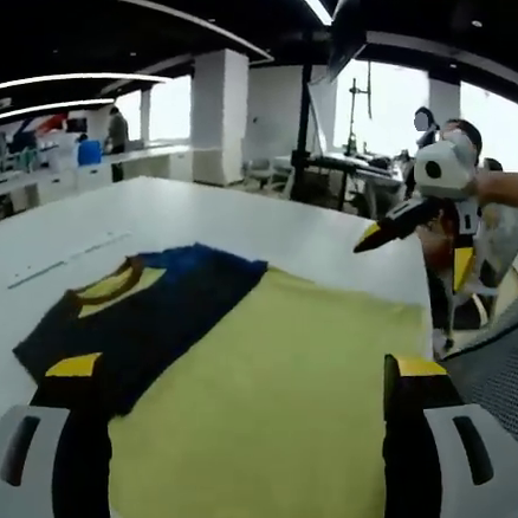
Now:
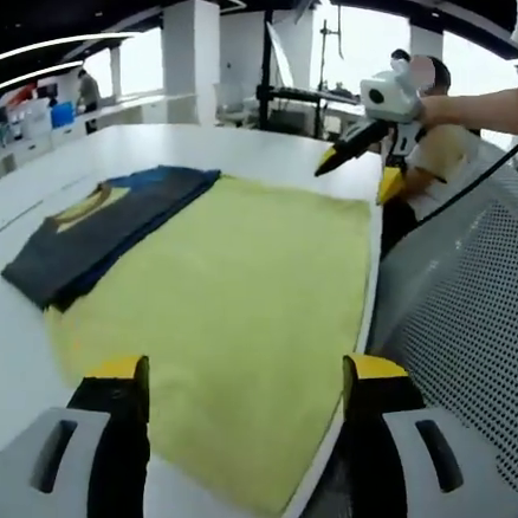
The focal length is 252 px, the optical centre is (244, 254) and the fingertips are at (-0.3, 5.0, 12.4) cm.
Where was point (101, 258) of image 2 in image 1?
[138, 373]
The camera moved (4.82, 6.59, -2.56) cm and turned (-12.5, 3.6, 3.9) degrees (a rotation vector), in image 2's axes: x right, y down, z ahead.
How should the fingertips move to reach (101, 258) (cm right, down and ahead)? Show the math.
Match in image 1: (138, 373)
Lens distortion: too large to triangulate
Estimated depth: about 23.4 cm
Right of the camera: about -15.1 cm
Down from the camera: about 0.5 cm
Offset = (right, down, depth) - fingertips = (-15.1, 0.5, 23.4) - (-0.3, 5.0, 12.4) = (-14.8, -4.5, 11.0) cm
Between the fingers? no
